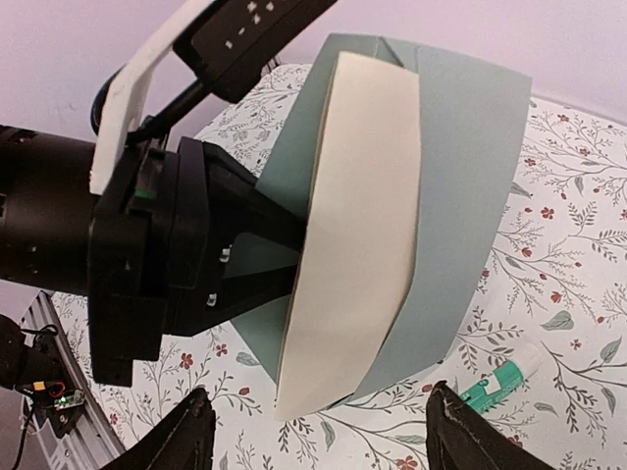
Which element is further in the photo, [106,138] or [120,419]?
[120,419]

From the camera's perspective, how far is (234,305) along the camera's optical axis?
12.9 centimetres

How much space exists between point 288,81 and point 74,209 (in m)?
0.641

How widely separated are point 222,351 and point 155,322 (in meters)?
0.272

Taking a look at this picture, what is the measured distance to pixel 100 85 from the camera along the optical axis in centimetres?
47.5

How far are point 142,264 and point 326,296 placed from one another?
9.1cm

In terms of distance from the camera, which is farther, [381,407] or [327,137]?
[381,407]

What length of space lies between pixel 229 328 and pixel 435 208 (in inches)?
10.55

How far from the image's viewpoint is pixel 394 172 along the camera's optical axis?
0.128m

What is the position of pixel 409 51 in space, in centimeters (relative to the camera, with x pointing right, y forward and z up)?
(3.5, 10.5, 6.6)

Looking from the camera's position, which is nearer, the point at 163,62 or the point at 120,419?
the point at 120,419

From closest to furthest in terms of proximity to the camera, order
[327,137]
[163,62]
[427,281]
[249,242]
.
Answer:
1. [327,137]
2. [249,242]
3. [427,281]
4. [163,62]

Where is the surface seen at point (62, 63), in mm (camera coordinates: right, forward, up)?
(-424, 401, 288)

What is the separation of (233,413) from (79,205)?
269 millimetres

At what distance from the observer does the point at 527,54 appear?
1.274ft

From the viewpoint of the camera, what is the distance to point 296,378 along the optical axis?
0.550ft

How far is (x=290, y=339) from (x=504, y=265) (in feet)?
0.789

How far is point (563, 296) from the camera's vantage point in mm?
248

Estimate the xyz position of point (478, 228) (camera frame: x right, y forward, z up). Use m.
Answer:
(0.090, 0.167, 0.004)

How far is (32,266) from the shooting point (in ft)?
0.259

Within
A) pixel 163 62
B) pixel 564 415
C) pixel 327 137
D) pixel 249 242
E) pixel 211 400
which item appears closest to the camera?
pixel 327 137

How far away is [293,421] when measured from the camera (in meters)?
0.264

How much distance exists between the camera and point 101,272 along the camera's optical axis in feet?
0.215
